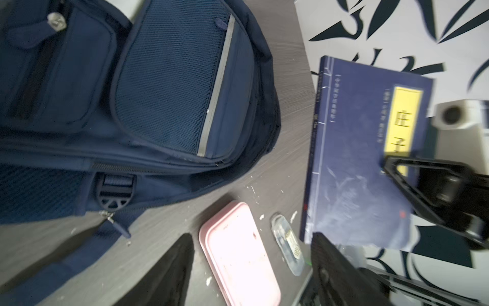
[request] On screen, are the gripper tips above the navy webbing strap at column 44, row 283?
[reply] Yes
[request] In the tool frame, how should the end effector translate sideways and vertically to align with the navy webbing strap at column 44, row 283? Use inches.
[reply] Left 7.2 in, down 3.3 in
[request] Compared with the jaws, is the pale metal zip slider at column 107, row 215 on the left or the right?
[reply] Left
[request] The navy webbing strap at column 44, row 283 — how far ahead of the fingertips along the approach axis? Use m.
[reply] Around 0.024 m
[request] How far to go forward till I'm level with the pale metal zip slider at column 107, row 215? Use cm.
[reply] Around 6.7 cm
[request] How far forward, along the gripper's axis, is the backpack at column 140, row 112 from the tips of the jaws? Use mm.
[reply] Around 108 mm
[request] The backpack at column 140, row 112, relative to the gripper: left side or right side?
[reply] Left
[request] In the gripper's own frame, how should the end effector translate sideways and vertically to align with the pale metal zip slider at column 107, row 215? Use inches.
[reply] Left 5.8 in, down 2.0 in
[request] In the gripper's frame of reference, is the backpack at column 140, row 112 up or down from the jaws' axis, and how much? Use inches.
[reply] Up 1.6 in
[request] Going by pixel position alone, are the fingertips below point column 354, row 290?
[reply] No
